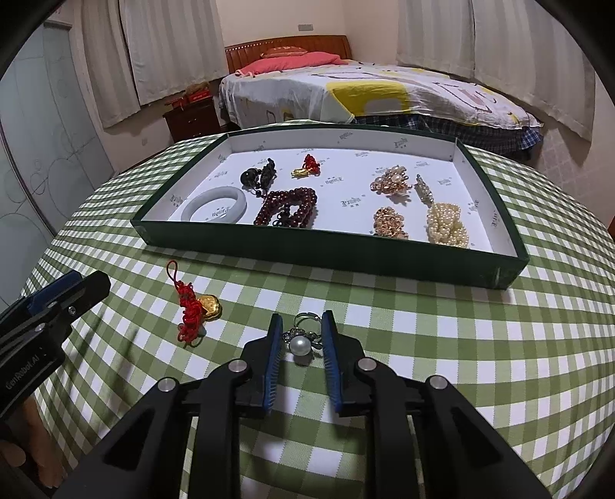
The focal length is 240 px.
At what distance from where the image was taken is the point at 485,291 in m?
0.125

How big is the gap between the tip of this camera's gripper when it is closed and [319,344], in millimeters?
15

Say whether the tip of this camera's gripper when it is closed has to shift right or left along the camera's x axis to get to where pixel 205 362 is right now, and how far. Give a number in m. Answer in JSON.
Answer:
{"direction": "left", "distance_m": 0.057}

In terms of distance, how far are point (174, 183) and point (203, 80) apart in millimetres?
2219

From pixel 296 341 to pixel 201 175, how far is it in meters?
0.250

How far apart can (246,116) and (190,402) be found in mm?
1357

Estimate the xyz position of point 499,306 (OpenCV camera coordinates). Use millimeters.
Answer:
(136, 29, 116)

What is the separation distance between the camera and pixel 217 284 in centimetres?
16.0

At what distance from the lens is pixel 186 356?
0.414ft

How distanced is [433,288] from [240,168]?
25.5 cm

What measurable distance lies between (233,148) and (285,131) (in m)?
0.088

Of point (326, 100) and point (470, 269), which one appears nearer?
point (470, 269)

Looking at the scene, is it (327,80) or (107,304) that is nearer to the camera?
(107,304)

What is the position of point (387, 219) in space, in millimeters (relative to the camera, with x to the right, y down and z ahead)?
(68, -34, 172)

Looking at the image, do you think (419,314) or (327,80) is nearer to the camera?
(419,314)

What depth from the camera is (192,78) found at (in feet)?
4.944

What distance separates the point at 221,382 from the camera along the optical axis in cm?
6.7

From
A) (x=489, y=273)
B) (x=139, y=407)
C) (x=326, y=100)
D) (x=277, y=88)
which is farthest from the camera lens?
(x=277, y=88)

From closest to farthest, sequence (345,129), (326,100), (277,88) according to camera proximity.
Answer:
(345,129) → (326,100) → (277,88)

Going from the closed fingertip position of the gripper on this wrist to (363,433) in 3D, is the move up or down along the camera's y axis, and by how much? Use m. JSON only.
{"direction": "down", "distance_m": 0.046}

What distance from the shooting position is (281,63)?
139.1cm

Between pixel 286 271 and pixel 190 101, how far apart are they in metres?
2.143

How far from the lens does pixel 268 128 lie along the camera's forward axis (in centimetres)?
28.2

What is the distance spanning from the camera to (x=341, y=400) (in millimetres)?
63

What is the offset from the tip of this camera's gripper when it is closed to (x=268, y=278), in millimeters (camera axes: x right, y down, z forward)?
(-23, -26, 29)

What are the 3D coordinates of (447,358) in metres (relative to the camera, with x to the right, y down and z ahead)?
(0.082, 0.053, 0.105)

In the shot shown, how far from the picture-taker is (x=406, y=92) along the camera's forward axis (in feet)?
1.329
